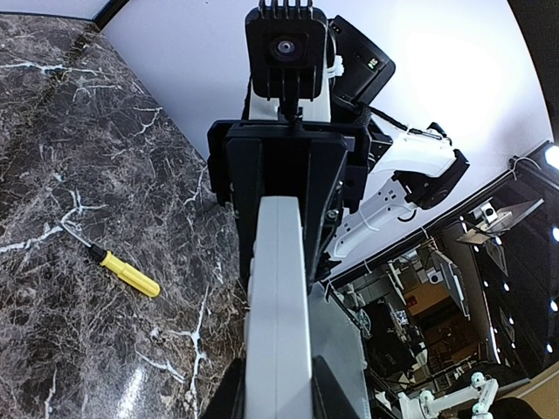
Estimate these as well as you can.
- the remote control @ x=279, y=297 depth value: 10.0 centimeters.
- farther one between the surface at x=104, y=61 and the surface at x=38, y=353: The surface at x=104, y=61.
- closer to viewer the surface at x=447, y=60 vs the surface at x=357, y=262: The surface at x=447, y=60.
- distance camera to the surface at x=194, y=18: 60.4 centimeters.
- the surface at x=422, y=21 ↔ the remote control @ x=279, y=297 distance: 77.0 centimeters.
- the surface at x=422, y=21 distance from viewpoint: 56.7 centimeters.
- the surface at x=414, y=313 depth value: 413.6 centimeters.
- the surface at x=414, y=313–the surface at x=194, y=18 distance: 475.1 centimeters.
